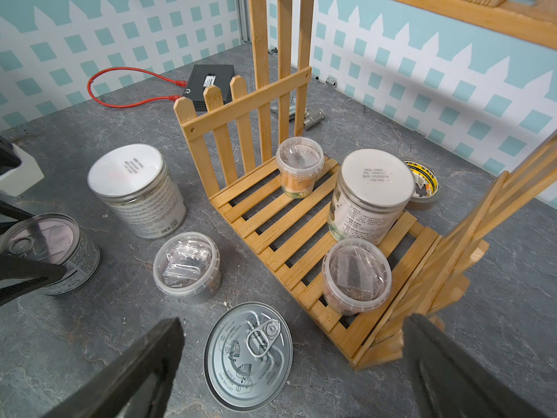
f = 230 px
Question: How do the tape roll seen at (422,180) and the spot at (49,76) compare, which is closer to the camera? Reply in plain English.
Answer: Of the tape roll seen at (422,180) and the spot at (49,76), the camera is closer to the tape roll seen at (422,180).

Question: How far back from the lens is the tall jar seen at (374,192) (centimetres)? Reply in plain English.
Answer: The estimated depth of the tall jar seen at (374,192) from the camera is 25.1 centimetres.

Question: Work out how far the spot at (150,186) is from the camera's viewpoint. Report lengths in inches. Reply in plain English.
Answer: The distance between the lens and the spot at (150,186) is 11.5 inches.

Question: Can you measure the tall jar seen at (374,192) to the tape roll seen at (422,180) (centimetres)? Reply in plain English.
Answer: Straight-line distance, the tall jar seen at (374,192) to the tape roll seen at (422,180): 22.3 centimetres.

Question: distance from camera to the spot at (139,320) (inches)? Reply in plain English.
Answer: In this image, the depth of the spot at (139,320) is roughly 11.7 inches.

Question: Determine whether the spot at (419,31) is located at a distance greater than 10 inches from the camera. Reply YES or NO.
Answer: YES.

